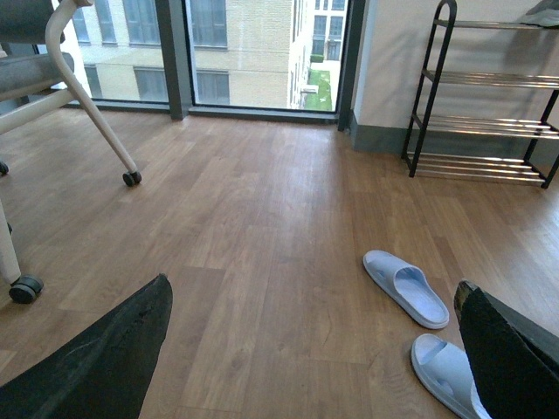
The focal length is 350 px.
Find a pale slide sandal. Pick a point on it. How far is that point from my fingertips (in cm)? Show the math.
Where the fingertips would meet: at (309, 288), depth: about 10.2 cm
Pale slide sandal: at (400, 279), depth: about 79.4 cm
Ahead = object depth - fingertip depth = 79.4 - 10.2 = 69.2 cm
Right of the fingertips: about 26.8 cm
Down from the fingertips: about 12.7 cm
Distance = sqrt(ahead^2 + right^2 + down^2) = sqrt(69.2^2 + 26.8^2 + 12.7^2) = 75.3 cm
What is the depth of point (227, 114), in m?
1.875
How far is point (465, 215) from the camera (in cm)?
108.8
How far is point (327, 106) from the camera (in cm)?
191.3
